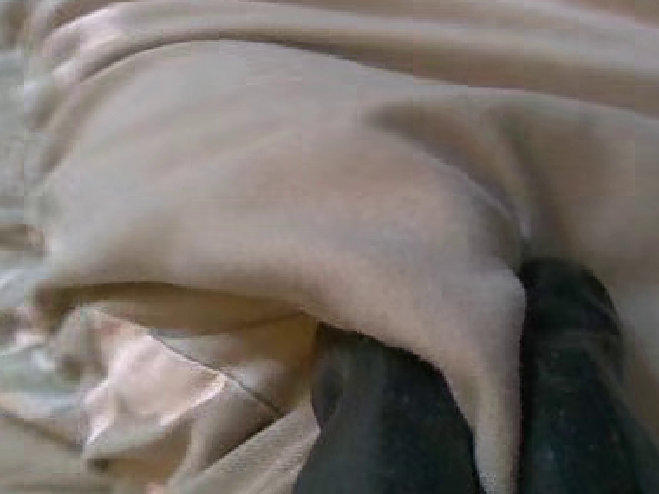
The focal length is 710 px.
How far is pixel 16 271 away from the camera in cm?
31.1

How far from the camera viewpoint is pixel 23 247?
1.037 ft

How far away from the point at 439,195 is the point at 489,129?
0.99 inches

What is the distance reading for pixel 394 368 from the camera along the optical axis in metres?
0.066

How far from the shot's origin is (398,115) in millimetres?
100

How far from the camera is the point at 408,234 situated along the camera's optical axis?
0.254ft

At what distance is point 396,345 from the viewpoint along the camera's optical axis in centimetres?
6.7

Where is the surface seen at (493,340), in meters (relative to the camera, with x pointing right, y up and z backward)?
(0.015, -0.009, -0.063)

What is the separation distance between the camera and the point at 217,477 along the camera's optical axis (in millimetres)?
114

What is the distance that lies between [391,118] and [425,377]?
4.7 cm

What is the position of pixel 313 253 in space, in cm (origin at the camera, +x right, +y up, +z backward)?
(-0.2, -0.1, -8.1)

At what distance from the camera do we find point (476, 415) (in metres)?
0.060

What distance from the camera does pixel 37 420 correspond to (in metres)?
0.271

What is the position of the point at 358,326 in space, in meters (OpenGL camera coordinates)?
(0.003, -0.008, -0.071)
